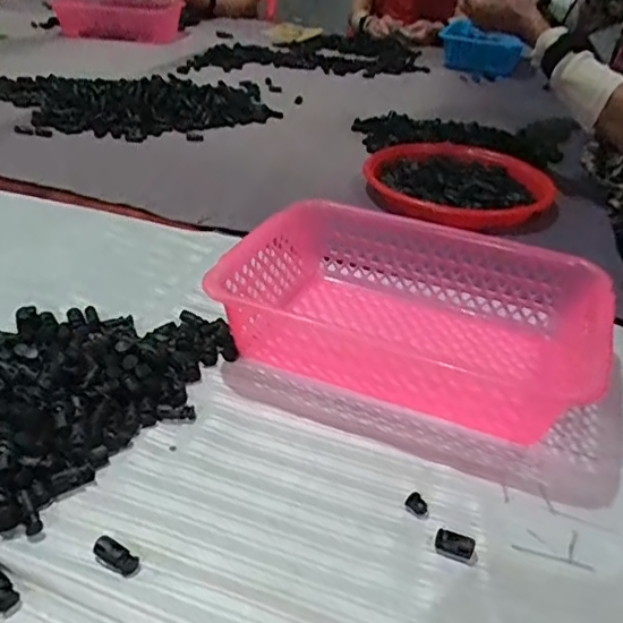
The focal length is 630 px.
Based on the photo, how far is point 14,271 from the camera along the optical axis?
24.76 inches

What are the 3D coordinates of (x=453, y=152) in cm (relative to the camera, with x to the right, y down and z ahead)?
(16.9, -18.9, 74.6)

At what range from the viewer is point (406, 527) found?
15.42 inches

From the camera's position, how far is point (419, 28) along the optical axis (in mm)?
1173

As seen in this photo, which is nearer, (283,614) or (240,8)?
(283,614)

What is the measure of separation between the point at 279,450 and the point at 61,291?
0.286 meters

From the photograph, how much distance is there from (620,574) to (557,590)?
39 mm

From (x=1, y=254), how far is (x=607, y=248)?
63.4cm

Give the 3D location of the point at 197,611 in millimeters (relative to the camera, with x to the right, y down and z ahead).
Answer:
(-61, 162, 339)

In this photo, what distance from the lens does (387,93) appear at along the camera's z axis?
3.329 feet

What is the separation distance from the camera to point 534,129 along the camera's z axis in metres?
0.725

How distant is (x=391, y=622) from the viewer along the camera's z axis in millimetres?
340

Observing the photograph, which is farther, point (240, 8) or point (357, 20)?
point (240, 8)

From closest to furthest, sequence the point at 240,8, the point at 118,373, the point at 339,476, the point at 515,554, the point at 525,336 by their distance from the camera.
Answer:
the point at 515,554 → the point at 339,476 → the point at 118,373 → the point at 525,336 → the point at 240,8

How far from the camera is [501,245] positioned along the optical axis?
1.721 feet

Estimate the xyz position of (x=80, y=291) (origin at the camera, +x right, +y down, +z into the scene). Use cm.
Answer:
(-21.9, -1.9, 59.6)

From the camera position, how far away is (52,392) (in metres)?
0.437

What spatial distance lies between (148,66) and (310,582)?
42.38 inches

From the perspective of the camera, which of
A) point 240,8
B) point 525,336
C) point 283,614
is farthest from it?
point 240,8

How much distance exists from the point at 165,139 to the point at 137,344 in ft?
1.686

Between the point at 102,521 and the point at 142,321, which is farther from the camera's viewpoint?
the point at 142,321

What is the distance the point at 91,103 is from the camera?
97.2 cm

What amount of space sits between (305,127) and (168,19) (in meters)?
0.651
